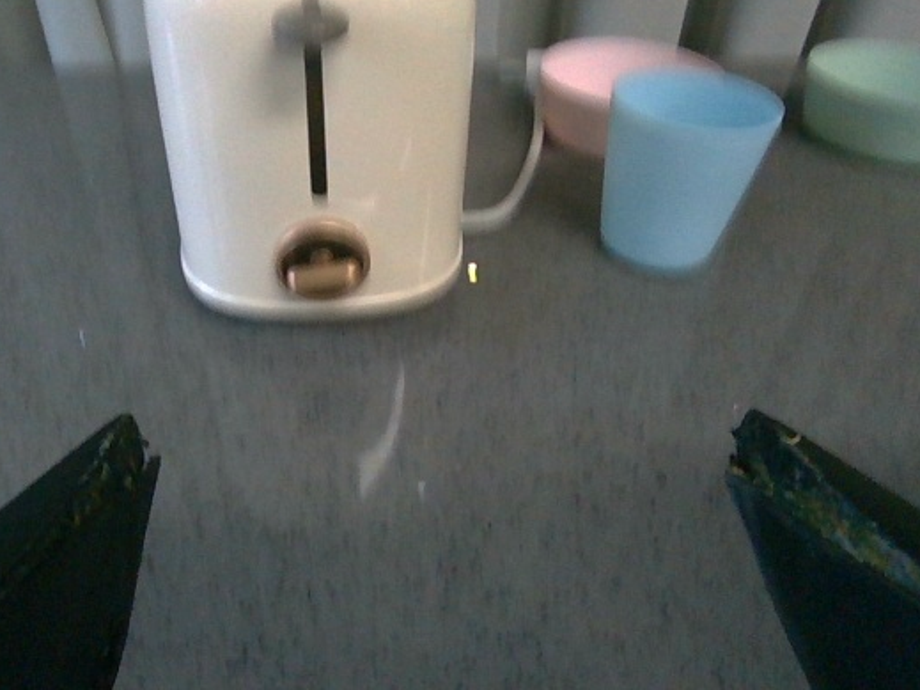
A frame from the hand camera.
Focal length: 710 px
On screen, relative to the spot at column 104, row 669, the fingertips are higher.
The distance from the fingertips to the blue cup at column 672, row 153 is 10.1 inches.
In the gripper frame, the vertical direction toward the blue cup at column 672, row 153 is down.
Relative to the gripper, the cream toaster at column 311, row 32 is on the left.
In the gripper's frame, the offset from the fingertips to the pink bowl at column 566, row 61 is 5.3 inches right, 1.9 inches down and 16.6 inches forward.
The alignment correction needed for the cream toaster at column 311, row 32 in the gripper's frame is 0.9 inches left and 1.0 inches up.
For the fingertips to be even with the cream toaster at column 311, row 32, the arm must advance 5.6 inches.
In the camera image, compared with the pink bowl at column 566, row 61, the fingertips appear lower.
